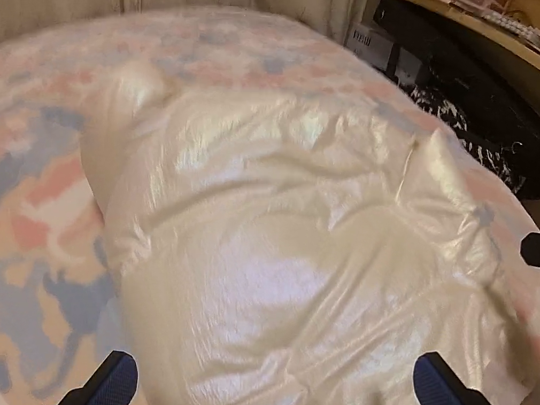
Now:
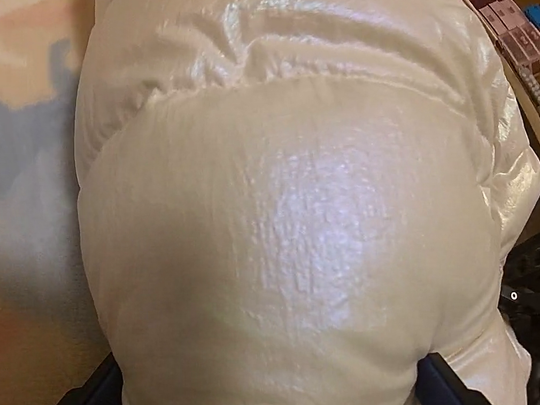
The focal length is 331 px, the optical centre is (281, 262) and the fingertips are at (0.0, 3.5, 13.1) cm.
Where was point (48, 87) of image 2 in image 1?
[101, 267]
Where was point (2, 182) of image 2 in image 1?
[93, 320]
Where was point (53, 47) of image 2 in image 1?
[94, 244]
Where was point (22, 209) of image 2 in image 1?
[105, 327]
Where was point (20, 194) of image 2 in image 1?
[103, 321]
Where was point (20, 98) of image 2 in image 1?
[89, 278]
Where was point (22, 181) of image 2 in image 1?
[102, 315]
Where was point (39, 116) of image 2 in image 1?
[101, 283]
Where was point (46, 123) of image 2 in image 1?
[106, 285]
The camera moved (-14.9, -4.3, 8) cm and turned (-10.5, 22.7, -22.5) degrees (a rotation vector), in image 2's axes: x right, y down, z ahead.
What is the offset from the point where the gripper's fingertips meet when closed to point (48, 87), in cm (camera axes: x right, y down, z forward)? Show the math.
In image 1: (101, 267)
Lens distortion: too large to triangulate
Depth by eye ≈ 13.6 cm
Right of the camera ≈ -13.5 cm
Down from the camera ≈ -10.1 cm
From the fingertips = (right, down, depth) − fingertips = (-13.5, -10.1, 13.6) − (0.0, 3.5, 13.1) = (-13.5, -13.6, 0.5) cm
If I closed now, would that point be between the fingertips? no
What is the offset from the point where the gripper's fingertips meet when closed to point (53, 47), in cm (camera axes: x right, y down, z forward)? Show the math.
In image 1: (94, 244)
Lens distortion: too large to triangulate
Depth by eye ≈ 13.9 cm
Right of the camera ≈ -14.7 cm
Down from the camera ≈ -13.8 cm
From the fingertips = (right, down, depth) − fingertips = (-14.7, -13.8, 13.9) − (0.0, 3.5, 13.1) = (-14.7, -17.3, 0.8) cm
If I closed now, would that point be between the fingertips? no
